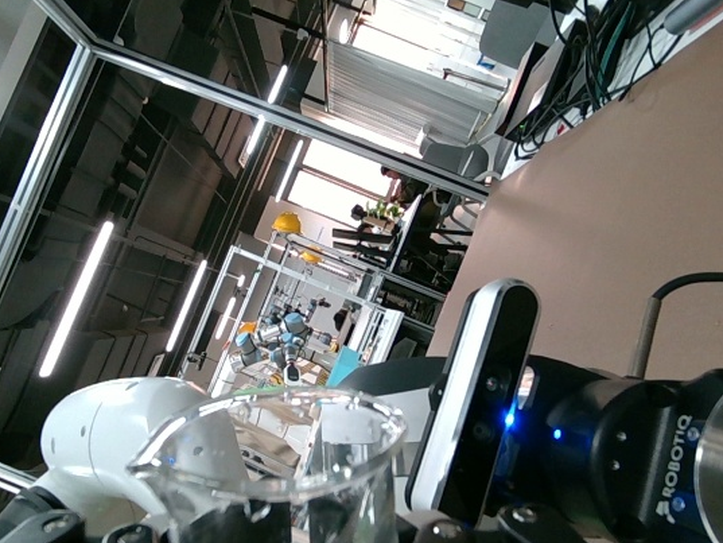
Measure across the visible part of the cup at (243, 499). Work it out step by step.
Real size: about 5.0 cm
Endpoints: (160, 499), (393, 499)
Size in pixels = 393 - 160 = 233 px
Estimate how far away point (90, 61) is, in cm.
133.7
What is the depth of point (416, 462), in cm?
21.4
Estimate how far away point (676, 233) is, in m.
0.48
